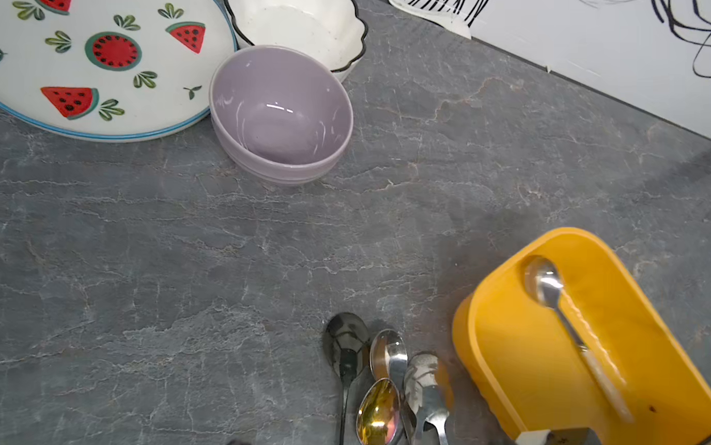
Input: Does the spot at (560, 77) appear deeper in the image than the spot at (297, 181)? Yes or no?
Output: Yes
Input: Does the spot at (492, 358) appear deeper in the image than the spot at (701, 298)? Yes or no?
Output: No
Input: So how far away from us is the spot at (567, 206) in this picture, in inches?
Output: 17.6
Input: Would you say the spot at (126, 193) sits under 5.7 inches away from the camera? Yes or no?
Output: No
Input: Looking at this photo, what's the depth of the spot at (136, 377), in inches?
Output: 9.4
